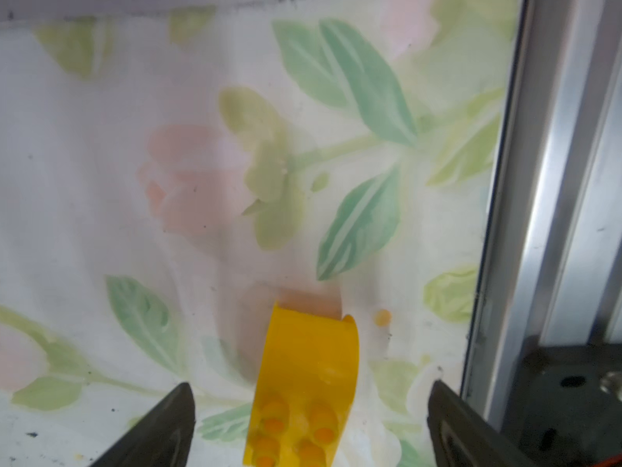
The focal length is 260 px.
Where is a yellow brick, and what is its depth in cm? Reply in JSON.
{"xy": [311, 355], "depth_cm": 9.6}
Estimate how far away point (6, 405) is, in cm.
15.2
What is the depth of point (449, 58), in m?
0.092
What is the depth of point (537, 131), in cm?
9.7
